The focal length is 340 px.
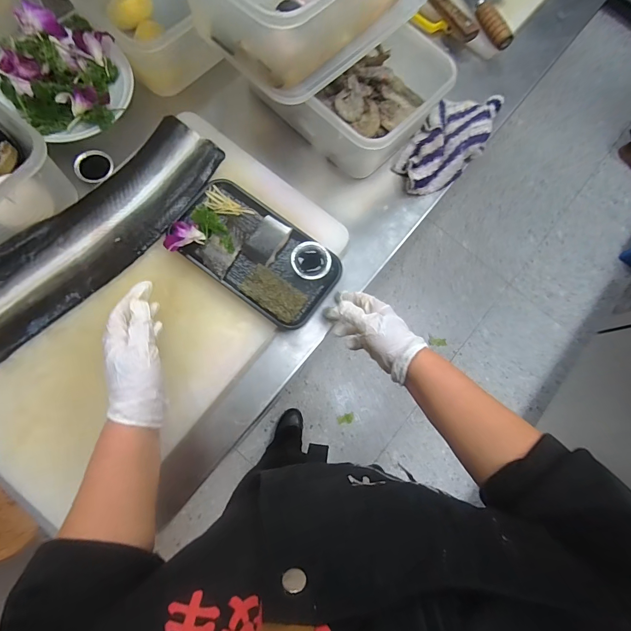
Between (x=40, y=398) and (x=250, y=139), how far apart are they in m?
0.52

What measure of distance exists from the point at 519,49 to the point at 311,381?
1086 millimetres

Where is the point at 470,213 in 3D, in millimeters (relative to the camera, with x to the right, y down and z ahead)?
(696, -457, 1549)

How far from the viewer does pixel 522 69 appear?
69.7 cm

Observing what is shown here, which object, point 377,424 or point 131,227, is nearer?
point 131,227

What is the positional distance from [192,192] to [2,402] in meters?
0.38

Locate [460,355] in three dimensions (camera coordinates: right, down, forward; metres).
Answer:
(0.579, 0.159, 1.372)

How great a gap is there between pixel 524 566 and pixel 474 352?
1300 millimetres

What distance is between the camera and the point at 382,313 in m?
0.43

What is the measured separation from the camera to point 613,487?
284 mm

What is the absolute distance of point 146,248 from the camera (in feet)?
1.61

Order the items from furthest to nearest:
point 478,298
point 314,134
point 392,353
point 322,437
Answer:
point 478,298, point 322,437, point 314,134, point 392,353

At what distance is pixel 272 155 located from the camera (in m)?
0.61

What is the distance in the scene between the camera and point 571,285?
58.03 inches

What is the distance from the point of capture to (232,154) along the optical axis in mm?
540

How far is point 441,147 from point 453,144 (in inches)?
0.75

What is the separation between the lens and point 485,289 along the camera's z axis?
144.4 centimetres

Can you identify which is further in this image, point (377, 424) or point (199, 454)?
point (377, 424)

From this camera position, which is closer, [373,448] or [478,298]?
[373,448]

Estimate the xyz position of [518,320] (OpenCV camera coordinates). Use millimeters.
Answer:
(851, 22, 1443)

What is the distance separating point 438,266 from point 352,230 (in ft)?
3.37

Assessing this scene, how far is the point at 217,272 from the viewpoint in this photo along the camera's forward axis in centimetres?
48.0

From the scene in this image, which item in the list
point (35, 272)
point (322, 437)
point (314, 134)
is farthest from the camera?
point (322, 437)
